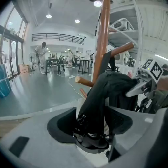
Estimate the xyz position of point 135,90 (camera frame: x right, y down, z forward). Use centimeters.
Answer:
(17.5, 2.5, 11.9)

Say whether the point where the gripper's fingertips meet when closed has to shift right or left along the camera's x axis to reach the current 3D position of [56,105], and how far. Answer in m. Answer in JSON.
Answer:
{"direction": "left", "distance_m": 0.533}

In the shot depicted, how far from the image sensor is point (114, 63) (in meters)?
0.137

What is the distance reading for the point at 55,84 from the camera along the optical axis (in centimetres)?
144.9

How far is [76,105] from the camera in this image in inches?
33.52

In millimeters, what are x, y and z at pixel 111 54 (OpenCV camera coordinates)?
(81, -87, 118)

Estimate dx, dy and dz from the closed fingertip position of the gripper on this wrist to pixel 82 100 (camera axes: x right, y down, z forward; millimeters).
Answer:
(-57, 275, 883)

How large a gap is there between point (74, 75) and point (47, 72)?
1692 millimetres

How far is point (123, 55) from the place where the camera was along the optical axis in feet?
1.376

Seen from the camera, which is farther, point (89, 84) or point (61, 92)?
point (61, 92)

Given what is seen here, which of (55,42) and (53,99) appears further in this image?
(55,42)

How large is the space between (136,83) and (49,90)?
1531mm

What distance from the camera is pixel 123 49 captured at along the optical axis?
8.6cm

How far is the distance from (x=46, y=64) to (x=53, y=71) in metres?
0.742

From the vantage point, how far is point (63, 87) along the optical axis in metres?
1.327

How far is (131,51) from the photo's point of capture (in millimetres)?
717

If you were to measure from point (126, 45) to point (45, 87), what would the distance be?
1.724 metres

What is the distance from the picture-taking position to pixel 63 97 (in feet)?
3.263

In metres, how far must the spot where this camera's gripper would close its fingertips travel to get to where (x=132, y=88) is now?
0.158

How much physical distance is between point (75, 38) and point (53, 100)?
278.74 inches

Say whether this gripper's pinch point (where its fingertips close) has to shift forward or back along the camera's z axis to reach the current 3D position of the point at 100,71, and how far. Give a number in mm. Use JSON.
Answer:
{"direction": "forward", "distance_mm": 34}

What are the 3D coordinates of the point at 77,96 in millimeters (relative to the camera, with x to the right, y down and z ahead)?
(-148, 266, 1063)

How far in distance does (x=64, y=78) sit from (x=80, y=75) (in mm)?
786

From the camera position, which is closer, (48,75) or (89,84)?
(89,84)

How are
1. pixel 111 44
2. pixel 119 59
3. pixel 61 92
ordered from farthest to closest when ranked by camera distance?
pixel 61 92
pixel 111 44
pixel 119 59

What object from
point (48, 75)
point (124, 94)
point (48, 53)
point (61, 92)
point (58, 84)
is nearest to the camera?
point (124, 94)

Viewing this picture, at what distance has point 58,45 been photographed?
4.340 m
